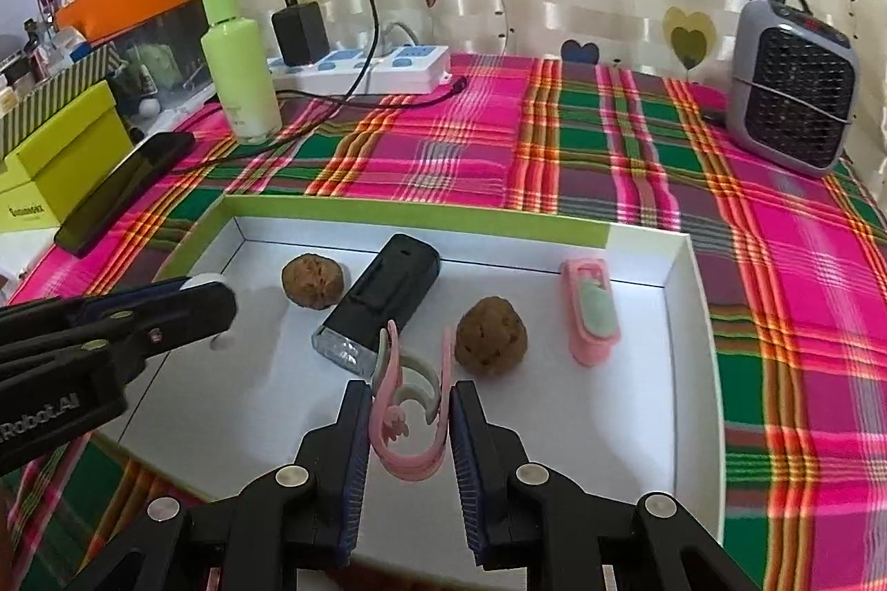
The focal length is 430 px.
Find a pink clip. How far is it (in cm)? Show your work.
Position in the image: (391, 392)
Edge pixels: (403, 480), (414, 353)
Span in pixels = √((414 - 403)² + (480 - 353)²) = 127 px
Actual span ≈ 3.6 cm
Distance = focal length · actual span / span in pixels = 430 · 3.6 / 127 = 12.2 cm
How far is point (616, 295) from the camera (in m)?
0.18
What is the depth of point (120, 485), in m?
0.15
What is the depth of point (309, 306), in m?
0.19
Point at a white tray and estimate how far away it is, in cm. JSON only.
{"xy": [226, 411], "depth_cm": 17.3}
